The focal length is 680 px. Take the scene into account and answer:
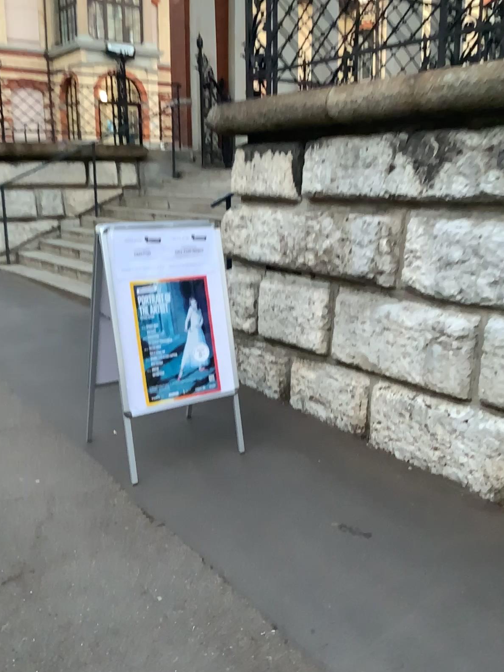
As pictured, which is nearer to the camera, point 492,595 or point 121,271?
point 492,595

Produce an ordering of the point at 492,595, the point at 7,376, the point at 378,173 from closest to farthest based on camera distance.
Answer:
the point at 492,595, the point at 378,173, the point at 7,376

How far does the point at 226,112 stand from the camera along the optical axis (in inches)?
163

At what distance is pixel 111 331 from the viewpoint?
3151mm

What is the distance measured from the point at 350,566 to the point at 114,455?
1.42 m

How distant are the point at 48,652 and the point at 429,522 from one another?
1576 mm

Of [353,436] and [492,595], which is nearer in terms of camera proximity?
[492,595]

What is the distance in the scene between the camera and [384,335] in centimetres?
347

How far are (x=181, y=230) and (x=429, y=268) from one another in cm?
121

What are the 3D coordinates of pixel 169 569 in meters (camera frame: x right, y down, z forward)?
(-0.30, 0.86, 2.49)

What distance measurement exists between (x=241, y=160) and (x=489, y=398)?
2.35 metres

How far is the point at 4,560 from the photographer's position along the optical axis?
255cm

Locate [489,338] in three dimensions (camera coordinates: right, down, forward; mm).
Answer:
(1052, 10, 2988)

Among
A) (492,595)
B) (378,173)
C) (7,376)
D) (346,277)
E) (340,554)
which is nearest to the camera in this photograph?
(492,595)

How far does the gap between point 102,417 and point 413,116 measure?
2.34 m

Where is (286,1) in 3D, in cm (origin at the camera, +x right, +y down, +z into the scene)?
(20, -197, 395)

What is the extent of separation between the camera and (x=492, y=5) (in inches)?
113

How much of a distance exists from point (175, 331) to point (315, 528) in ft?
3.71

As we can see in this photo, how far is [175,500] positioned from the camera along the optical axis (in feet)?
9.78

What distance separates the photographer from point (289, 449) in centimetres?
353

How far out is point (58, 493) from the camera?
304 centimetres

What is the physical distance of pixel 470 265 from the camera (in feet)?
9.98

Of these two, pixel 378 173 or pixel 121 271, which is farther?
pixel 378 173
